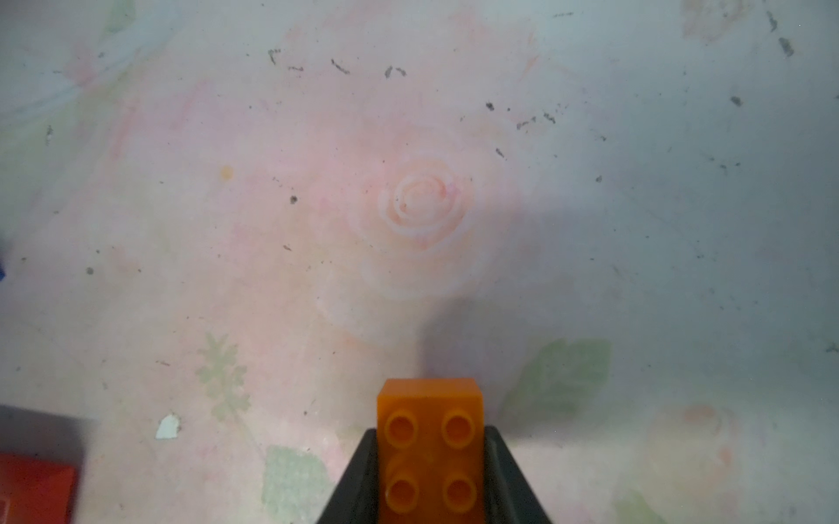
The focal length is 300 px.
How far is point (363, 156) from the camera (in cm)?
13.2
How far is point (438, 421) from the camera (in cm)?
7.9
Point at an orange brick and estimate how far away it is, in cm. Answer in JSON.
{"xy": [429, 417], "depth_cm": 7.9}
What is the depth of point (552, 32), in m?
0.133
